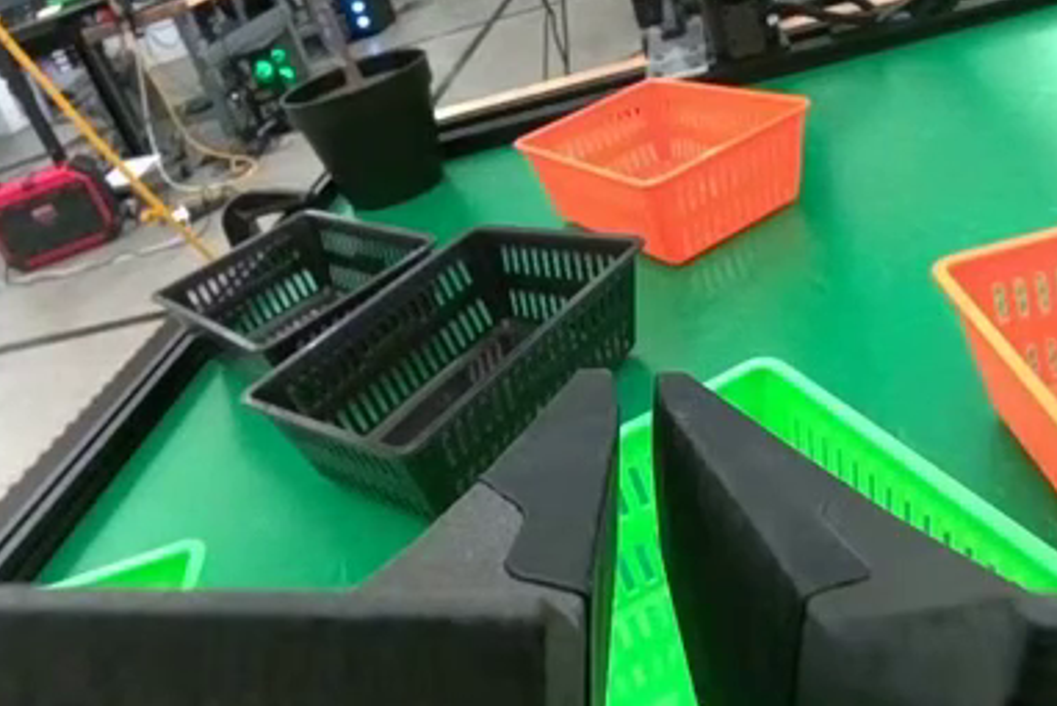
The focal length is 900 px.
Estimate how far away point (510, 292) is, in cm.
48.1
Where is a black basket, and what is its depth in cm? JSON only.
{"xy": [408, 397], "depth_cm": 44.9}
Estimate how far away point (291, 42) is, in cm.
503.8
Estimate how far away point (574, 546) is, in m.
0.065
